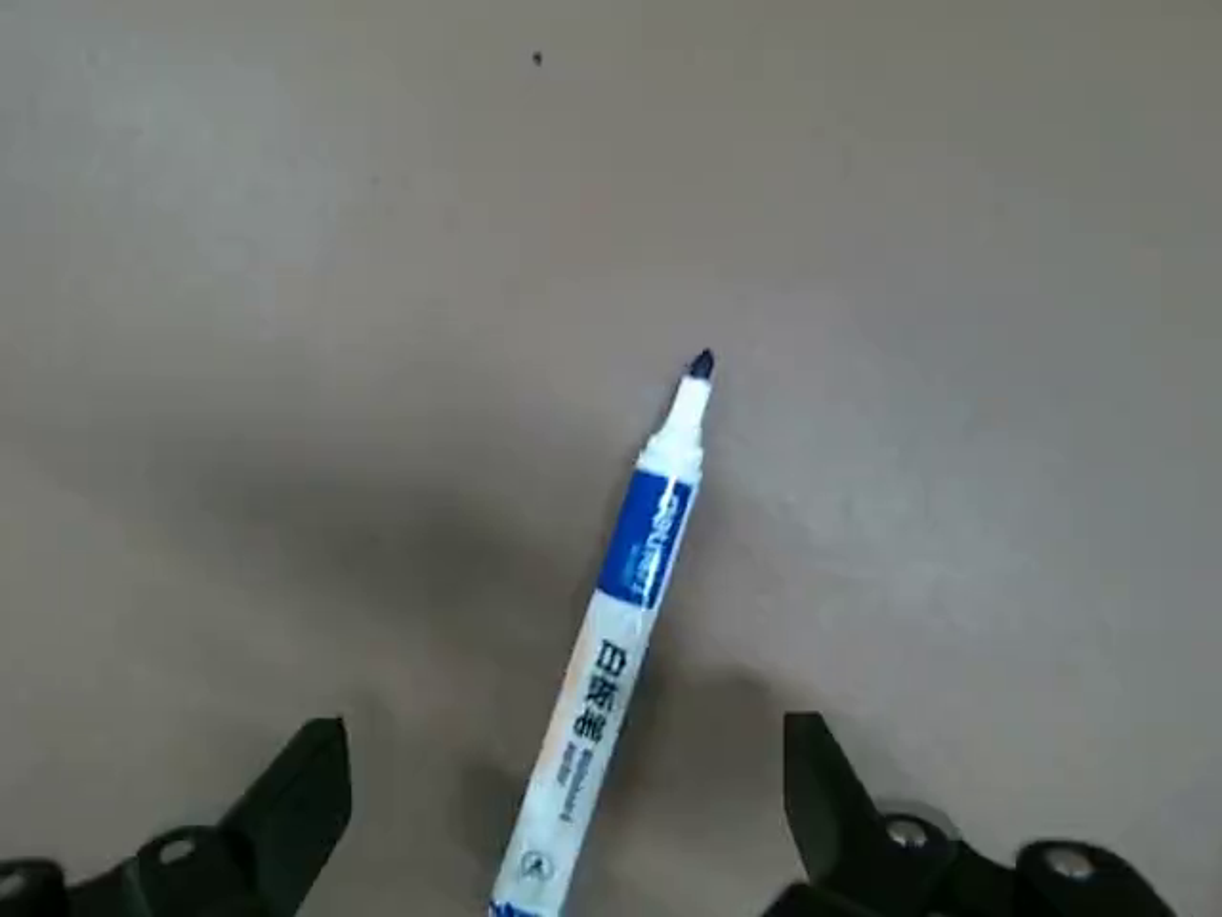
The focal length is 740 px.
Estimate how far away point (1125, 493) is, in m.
0.164
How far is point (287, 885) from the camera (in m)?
0.114
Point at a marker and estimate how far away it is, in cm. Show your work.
Pixel: (613, 640)
Opposite edges: (581, 627), (646, 648)
Apparent size = √((646 - 581)² + (648 - 627)²) = 68 px
Physical size ≈ 1.5 cm
Distance from the camera = focal length × physical size / apparent size = 740 × 1.5 / 68 = 16.3 cm
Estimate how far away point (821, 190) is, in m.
0.173
